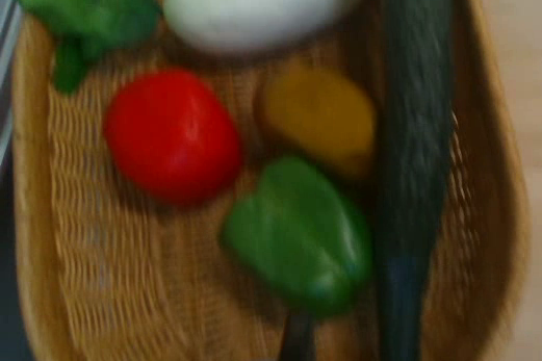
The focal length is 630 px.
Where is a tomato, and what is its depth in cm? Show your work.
Position in the image: (172, 136)
Edges: (131, 83), (213, 197)
Size in pixels = √((213 − 131)² + (197 − 83)²) = 140 px
Actual size ≈ 7.7 cm
Depth = focal length × actual size ÷ size in pixels = 630 × 7.7 ÷ 140 = 34.6 cm
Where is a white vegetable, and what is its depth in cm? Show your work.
Position in the image: (227, 9)
Edges: (164, 10), (351, 10)
Size in pixels = 351 − 164 = 187 px
Actual size ≈ 11.1 cm
Depth = focal length × actual size ÷ size in pixels = 630 × 11.1 ÷ 187 = 37.4 cm
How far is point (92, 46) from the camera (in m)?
0.38
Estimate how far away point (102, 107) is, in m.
0.41
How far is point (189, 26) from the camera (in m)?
0.37
